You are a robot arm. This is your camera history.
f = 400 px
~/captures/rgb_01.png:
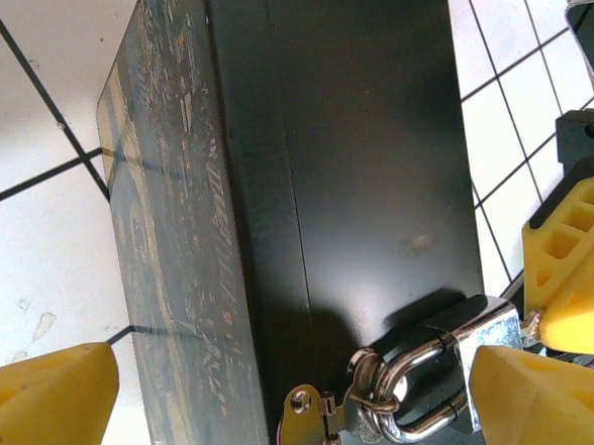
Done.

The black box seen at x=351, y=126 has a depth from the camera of 100 millimetres.
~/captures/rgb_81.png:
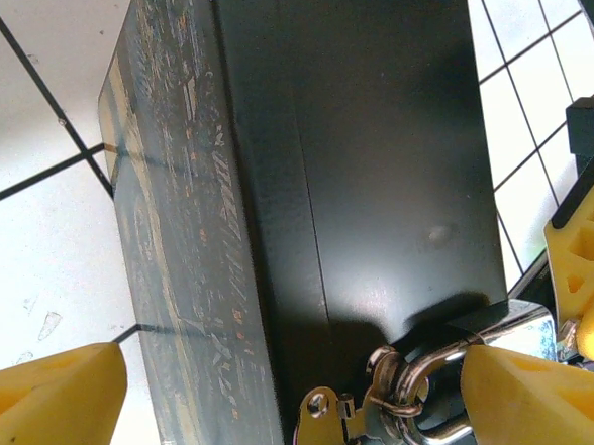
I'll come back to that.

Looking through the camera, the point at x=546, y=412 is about 66 millimetres away.
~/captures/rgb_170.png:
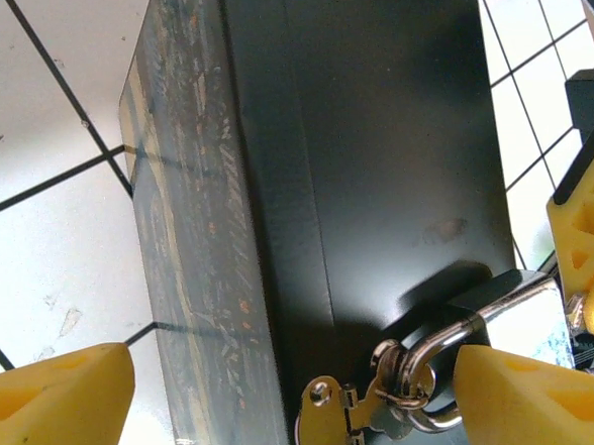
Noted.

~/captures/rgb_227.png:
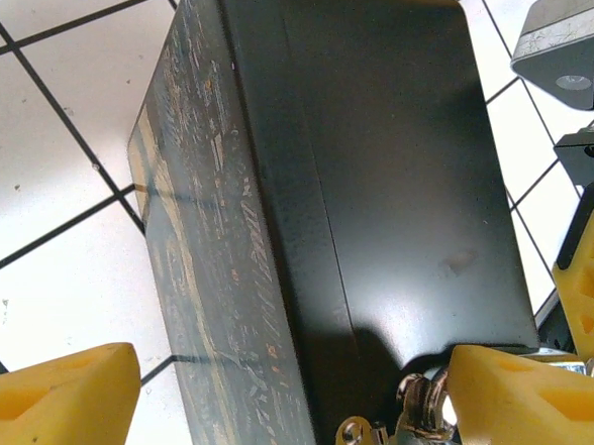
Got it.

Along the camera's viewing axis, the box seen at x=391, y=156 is 103 millimetres out.
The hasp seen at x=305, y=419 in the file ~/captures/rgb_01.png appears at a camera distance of 91 millimetres.
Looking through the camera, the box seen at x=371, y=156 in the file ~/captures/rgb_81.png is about 94 millimetres away.
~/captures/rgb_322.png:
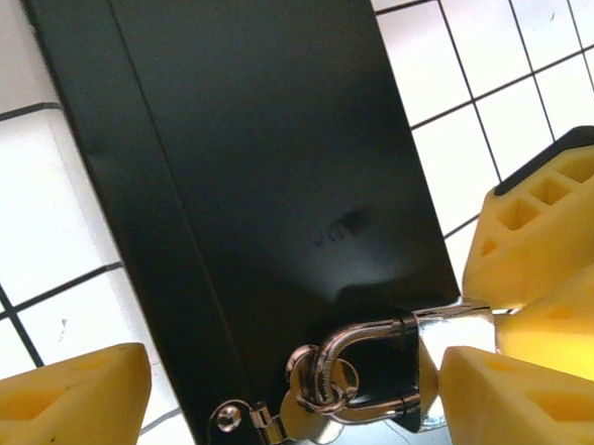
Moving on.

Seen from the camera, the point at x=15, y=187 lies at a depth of 217 millimetres.
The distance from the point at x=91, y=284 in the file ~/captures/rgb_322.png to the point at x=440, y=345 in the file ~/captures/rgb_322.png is 203 millimetres.
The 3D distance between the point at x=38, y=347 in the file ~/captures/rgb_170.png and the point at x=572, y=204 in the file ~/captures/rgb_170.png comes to 253 millimetres.
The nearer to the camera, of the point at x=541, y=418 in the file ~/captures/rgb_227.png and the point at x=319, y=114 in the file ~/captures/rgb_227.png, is the point at x=541, y=418 in the file ~/captures/rgb_227.png.
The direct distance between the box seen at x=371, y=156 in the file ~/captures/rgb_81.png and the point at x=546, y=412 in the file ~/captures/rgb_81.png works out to 59 millimetres.
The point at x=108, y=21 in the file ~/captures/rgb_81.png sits 229 millimetres from the camera.
